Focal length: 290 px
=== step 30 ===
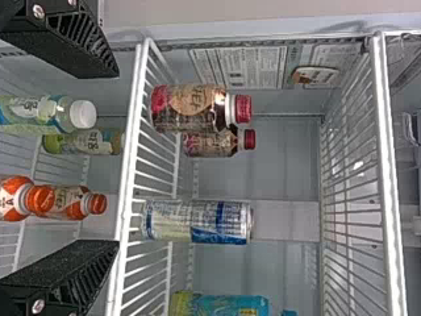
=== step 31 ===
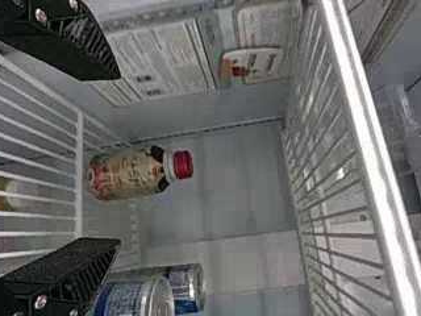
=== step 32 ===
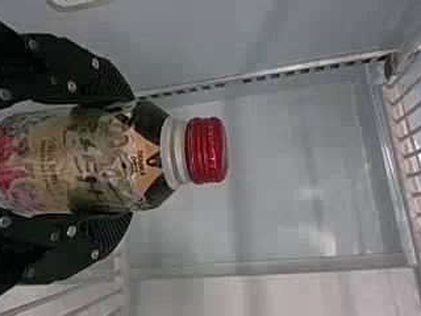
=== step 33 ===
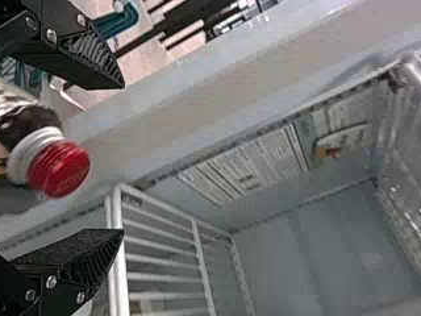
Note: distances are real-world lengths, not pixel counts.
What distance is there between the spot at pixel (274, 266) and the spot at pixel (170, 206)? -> 26.4cm
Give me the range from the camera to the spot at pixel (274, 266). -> 51.7cm
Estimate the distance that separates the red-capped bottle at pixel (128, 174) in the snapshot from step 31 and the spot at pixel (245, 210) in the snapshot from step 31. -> 22.6cm
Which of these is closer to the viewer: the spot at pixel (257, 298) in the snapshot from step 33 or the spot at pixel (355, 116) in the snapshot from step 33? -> the spot at pixel (355, 116) in the snapshot from step 33
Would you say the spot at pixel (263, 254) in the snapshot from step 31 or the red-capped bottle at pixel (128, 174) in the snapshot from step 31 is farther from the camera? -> the spot at pixel (263, 254) in the snapshot from step 31
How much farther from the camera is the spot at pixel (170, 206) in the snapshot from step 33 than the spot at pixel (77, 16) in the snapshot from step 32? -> 17.7cm
